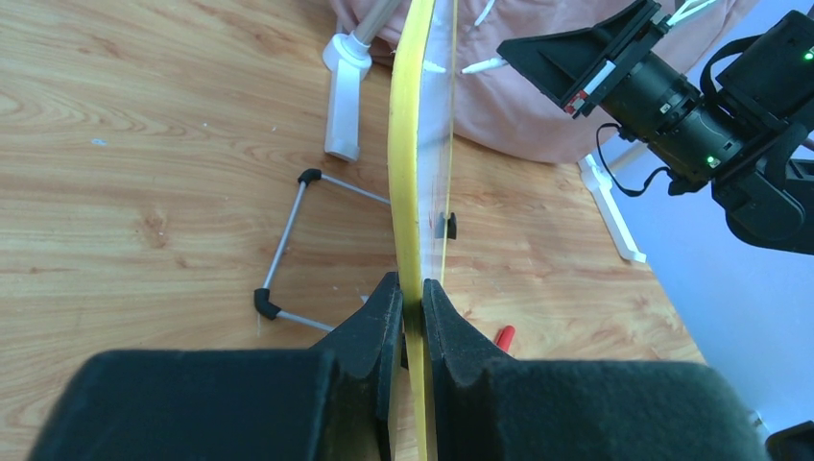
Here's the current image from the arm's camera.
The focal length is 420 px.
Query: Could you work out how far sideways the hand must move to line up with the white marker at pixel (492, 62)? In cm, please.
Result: right: 7 cm
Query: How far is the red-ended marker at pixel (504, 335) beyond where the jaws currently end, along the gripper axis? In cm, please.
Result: about 11 cm
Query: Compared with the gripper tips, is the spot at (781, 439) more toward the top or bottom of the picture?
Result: bottom
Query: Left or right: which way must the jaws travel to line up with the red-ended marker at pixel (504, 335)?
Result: right
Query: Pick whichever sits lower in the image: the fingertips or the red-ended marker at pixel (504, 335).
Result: the red-ended marker at pixel (504, 335)
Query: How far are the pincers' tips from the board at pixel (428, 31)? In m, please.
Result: about 0.08 m
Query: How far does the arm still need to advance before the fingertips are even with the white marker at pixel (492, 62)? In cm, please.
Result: about 29 cm
